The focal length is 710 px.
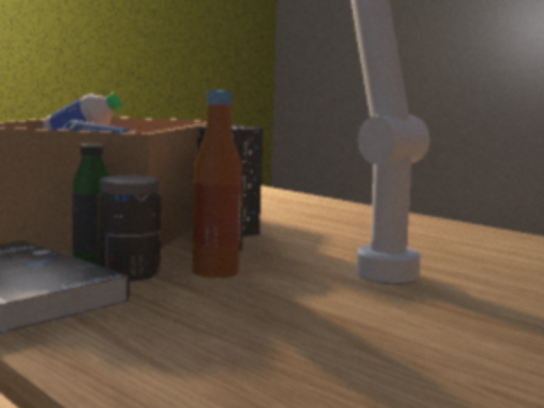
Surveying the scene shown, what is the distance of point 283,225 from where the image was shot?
1229 mm

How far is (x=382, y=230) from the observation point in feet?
2.927

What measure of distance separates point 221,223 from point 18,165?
1.061 ft

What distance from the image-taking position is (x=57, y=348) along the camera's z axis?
0.628 m

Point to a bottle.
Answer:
(218,195)

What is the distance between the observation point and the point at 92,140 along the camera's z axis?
948 millimetres

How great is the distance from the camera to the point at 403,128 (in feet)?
2.835

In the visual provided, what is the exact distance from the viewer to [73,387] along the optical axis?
55.3cm

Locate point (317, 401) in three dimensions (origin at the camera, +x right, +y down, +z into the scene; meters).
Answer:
(0.033, 0.149, 0.554)

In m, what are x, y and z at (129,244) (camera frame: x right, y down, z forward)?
(-0.169, 0.048, 0.833)

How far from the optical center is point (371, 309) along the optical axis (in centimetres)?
78.4

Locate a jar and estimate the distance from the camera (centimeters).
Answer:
[129,226], 82.9 centimeters

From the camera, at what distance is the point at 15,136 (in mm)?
967

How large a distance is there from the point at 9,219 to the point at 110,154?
7.23 inches

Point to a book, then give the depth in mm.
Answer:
[16,283], 719 mm
